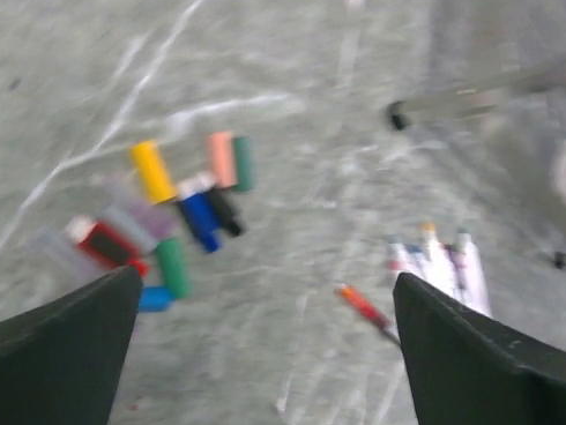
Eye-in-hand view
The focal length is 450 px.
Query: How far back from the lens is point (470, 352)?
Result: approx. 0.088 metres
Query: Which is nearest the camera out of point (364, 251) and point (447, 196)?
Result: point (364, 251)
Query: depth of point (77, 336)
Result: approx. 0.105 metres
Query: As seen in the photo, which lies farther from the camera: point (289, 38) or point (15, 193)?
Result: point (289, 38)
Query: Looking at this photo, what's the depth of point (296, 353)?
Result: approx. 0.288 metres
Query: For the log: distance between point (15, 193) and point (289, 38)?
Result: approx. 0.192 metres
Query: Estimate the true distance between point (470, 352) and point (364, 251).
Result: approx. 0.250 metres
